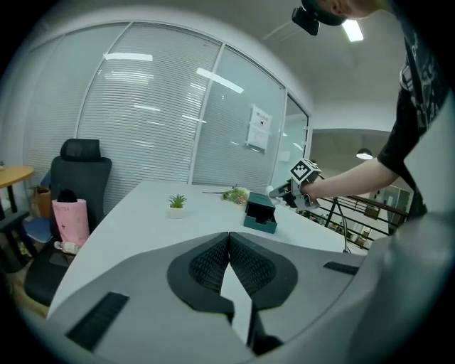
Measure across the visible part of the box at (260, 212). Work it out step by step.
Physical size ≈ 15.0 cm
Edges: (246, 209), (273, 215)
Size in pixels = √((273 - 246)² + (215 - 209)²) = 28 px
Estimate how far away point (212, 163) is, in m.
1.043
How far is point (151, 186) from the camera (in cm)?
66.2
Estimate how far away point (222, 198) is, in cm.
72.6
